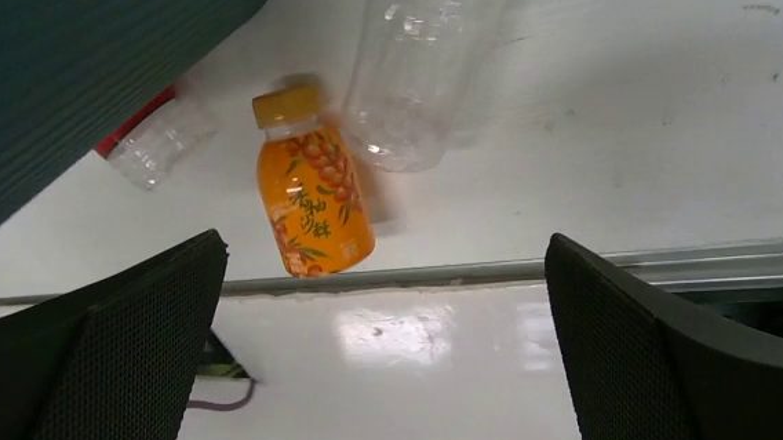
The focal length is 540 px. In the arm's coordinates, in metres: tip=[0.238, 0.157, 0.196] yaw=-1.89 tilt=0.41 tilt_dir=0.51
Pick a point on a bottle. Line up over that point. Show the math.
Bottle: pixel (306, 180)
Spot straight below the gripper: (501, 25)
Gap right in the picture ~ -0.101 m
Gap up in the picture ~ -0.091 m
Picture right, in the arm's axes = (cos(yaw), sin(yaw)) = (cos(-1.89), sin(-1.89)) = (-0.314, -0.949)
Picture up, in the arm's axes = (-sin(yaw), cos(yaw)) = (0.949, -0.314)
Move = gap right * picture right + gap up * picture up = -0.101 * (-0.314, -0.949) + (-0.091) * (0.949, -0.314) = (-0.055, 0.124) m
Goal = tip + move = (0.238, 0.157) + (-0.055, 0.124) = (0.183, 0.281) m
Length of the move = sqrt((-0.055)**2 + 0.124**2) = 0.136 m
Already lined up (within 0.02 m)? 0.136 >= 0.02, so no
